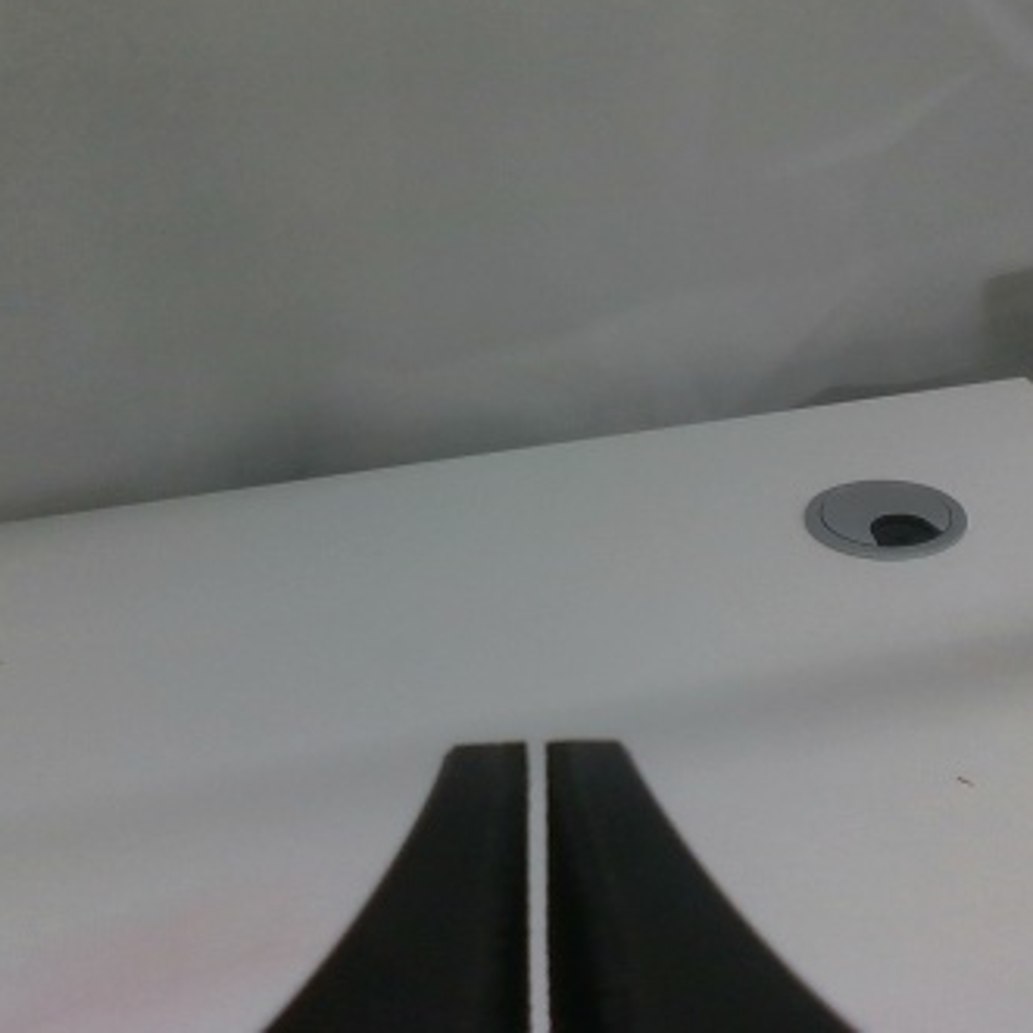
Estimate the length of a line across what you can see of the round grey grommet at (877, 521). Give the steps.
True span ≈ 5.7 cm
Opposite edges: (806, 521), (965, 521)
Apparent span = 965 - 806 = 159 px
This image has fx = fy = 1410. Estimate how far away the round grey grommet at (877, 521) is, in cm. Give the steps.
Distance = focal length * true span / apparent span = 1410 * 5.7 / 159 = 50.5 cm
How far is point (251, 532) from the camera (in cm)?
55.6
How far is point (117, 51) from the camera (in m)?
0.516
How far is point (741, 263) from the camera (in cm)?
61.9
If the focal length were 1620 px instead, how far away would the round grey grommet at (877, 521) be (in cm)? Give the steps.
Distance = focal length * true span / apparent span = 1620 * 5.7 / 159 = 58.1 cm
